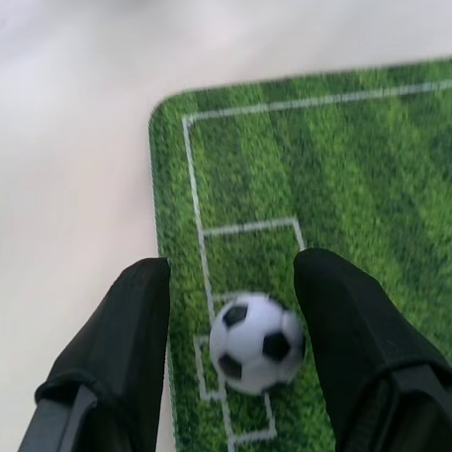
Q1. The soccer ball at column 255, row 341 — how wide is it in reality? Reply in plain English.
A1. The width across the soccer ball at column 255, row 341 works out to 2.4 cm.

